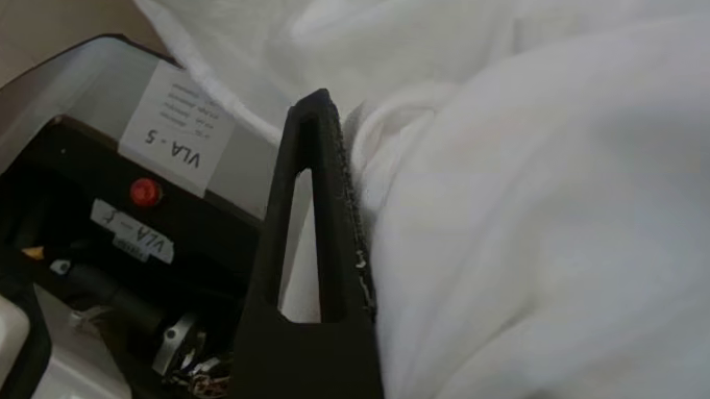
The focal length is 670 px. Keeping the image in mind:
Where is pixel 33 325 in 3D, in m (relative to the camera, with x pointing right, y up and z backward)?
(-0.162, -0.063, -0.328)

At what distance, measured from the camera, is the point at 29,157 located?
687 mm

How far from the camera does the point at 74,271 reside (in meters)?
0.705

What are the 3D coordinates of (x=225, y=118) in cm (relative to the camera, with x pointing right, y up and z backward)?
(-12.4, 7.8, -62.8)

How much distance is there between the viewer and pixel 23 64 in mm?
911

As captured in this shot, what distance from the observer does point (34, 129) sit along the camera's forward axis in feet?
2.254

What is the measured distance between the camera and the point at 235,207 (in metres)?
0.631

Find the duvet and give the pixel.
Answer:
(635,190)

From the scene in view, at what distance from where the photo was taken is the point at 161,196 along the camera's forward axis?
643 millimetres

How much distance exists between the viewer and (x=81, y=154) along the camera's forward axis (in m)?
0.668

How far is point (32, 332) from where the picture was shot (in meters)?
0.325
